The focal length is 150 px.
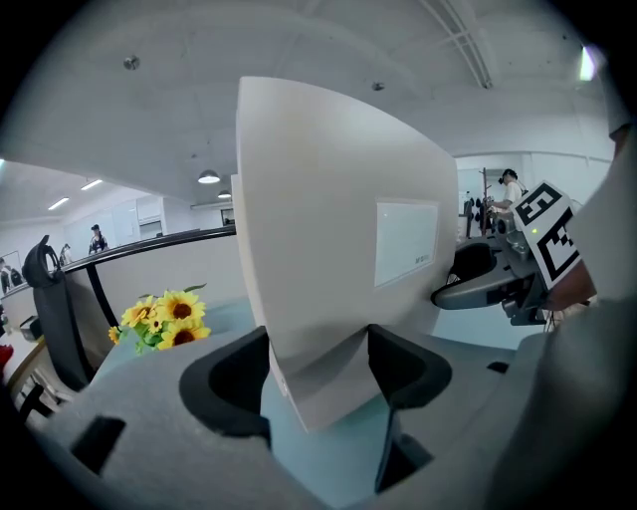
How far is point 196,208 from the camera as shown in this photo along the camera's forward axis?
5490mm

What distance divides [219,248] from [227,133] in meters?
4.118

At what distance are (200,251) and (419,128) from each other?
13.445ft

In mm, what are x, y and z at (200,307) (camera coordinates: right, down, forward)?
(-227, 108, 238)

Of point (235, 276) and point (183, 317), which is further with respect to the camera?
point (235, 276)

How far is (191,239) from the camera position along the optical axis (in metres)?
0.417

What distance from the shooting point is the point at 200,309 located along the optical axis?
234mm

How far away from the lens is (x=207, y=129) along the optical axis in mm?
2309

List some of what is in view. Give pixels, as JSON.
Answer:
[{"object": "box", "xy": [328, 219]}]

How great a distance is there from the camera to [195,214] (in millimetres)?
5419

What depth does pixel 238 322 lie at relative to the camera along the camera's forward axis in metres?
0.383

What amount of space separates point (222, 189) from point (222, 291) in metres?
6.658

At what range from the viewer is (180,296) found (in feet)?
0.744

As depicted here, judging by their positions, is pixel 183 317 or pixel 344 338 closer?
pixel 344 338

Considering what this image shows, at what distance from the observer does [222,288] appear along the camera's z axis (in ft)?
1.592

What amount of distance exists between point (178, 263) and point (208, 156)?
4686 mm

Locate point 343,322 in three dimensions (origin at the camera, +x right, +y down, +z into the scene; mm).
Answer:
(16, 42, 84)

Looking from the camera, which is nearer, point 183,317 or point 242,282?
point 183,317
